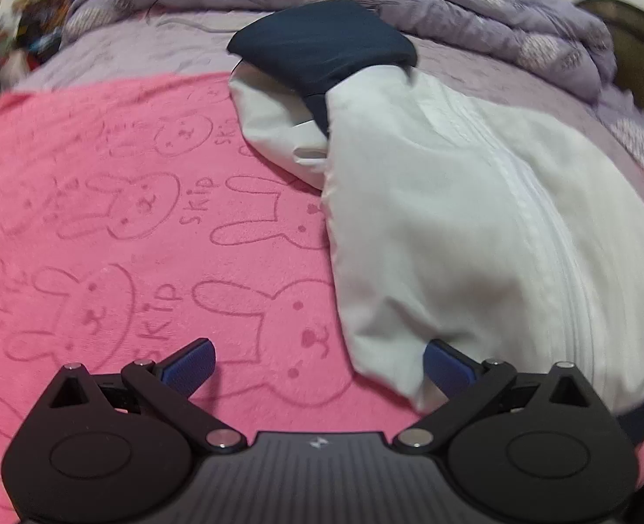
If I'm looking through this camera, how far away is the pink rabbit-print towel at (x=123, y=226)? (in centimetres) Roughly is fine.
21 cm, roughly.
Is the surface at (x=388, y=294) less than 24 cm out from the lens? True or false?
true
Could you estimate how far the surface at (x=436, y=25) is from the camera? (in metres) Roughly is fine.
I'd estimate 0.67 m.
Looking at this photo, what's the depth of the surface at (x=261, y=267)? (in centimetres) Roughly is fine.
Roughly 20 cm.
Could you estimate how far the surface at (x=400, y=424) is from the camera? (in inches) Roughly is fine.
I'd estimate 6 in.
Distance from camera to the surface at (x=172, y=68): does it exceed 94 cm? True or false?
false
